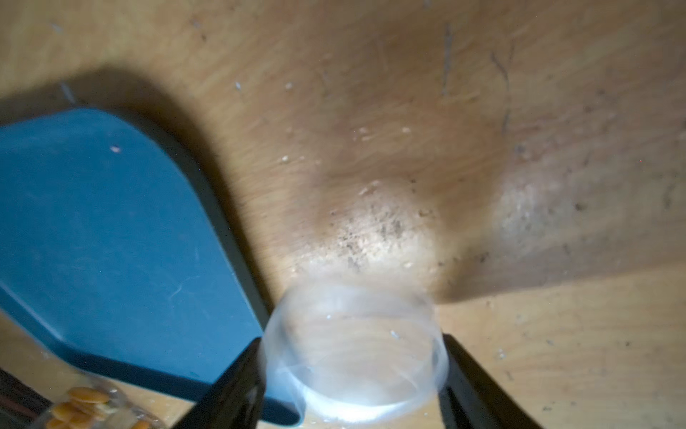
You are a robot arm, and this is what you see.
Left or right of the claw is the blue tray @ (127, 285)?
For the blue tray @ (127, 285), it's left.

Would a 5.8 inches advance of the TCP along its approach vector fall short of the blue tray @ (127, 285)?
No.

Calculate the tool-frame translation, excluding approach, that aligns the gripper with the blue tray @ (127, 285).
Move the gripper 6.0 inches to the left and 1.0 inches down.

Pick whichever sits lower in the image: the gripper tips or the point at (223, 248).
In the image, the gripper tips appear lower than the point at (223, 248).

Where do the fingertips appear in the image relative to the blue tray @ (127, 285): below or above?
The fingertips appear below the blue tray @ (127, 285) in the image.

